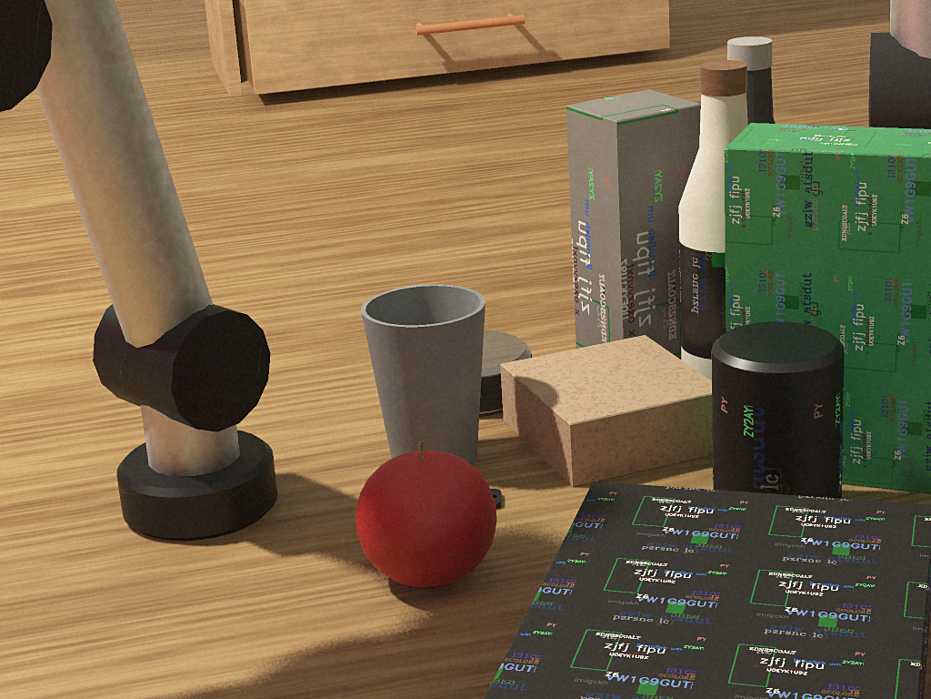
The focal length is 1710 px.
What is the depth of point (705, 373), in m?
1.147
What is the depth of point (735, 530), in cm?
88.1
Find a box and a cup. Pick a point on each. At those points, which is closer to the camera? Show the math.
Box: at (629, 214), depth ≈ 116.5 cm
Cup: at (428, 366), depth ≈ 105.1 cm
Depths: 105.1 < 116.5
Closer: cup
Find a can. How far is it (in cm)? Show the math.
Location: (778, 410)
Edges: (712, 408), (843, 410)
Size in pixels = √((843 − 712)² + (410 − 408)²) = 131 px
Physical size ≈ 7.3 cm
Distance from the camera = focal length × physical size ÷ size in pixels = 1710 × 7.3 ÷ 131 = 95.3 cm
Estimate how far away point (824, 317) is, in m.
1.010
